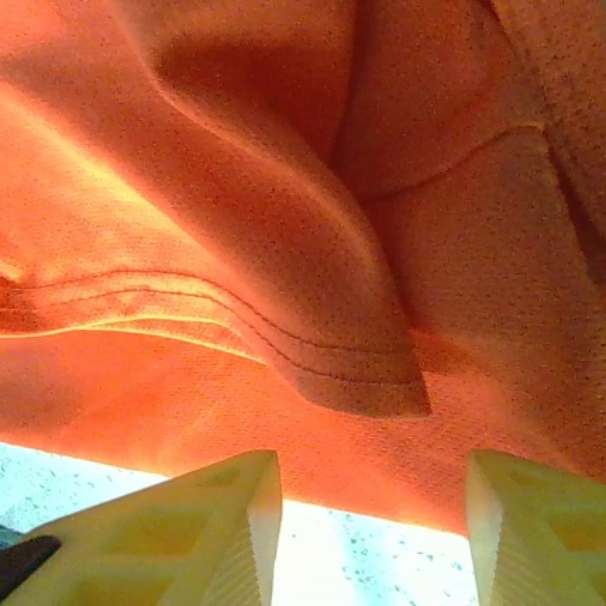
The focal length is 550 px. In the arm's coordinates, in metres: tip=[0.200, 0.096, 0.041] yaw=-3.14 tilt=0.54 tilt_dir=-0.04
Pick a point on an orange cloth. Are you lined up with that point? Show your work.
Orange cloth: at (265, 183)
Where the gripper would land: (433, 400)
Gap right in the image ≈ -0.028 m
Gap up in the image ≈ 0.045 m
Image right, in the arm's axes = (cos(yaw), sin(yaw)) = (cos(-3.14), sin(-3.14)) = (-1.000, -0.002)
Image up, in the arm's axes = (-sin(yaw), cos(yaw)) = (0.002, -1.000)
Move = gap right × image right + gap up × image up = -0.028 × (-1.000, -0.002) + 0.045 × (0.002, -1.000) = (0.028, -0.045) m
Goal = tip + move = (0.200, 0.096) + (0.028, -0.045) = (0.228, 0.051) m
Length of the move = √(0.028² + (-0.045)²) = 0.053 m
Lined up (within 0.02 m)? 0.053 ≥ 0.02, so no
